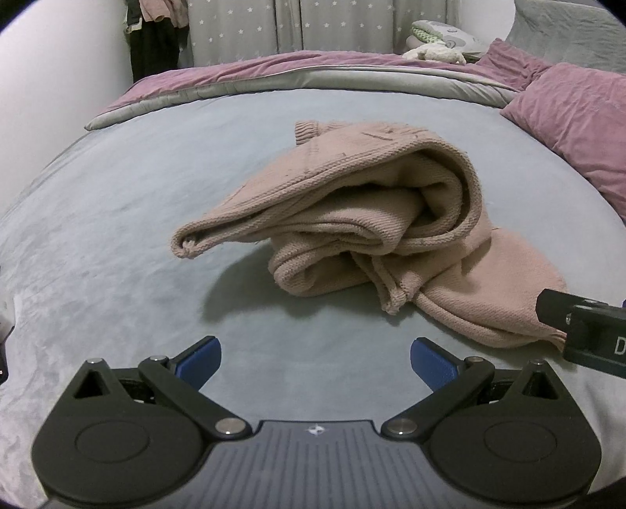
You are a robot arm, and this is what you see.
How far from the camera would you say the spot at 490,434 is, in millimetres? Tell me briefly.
Maybe 48 millimeters.

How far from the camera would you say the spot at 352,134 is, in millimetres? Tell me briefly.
Maybe 248 millimeters.

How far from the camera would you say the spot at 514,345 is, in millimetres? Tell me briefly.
Maybe 207 millimeters.

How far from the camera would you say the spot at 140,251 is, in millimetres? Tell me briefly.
Maybe 326 millimeters.

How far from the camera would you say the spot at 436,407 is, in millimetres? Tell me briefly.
Maybe 64 millimeters.

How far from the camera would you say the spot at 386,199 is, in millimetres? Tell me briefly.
Maybe 221 millimeters.

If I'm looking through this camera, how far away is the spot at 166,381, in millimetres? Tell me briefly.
Its depth is about 78 millimeters.

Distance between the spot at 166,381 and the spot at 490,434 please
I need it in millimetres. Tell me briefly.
It comes to 90 millimeters.

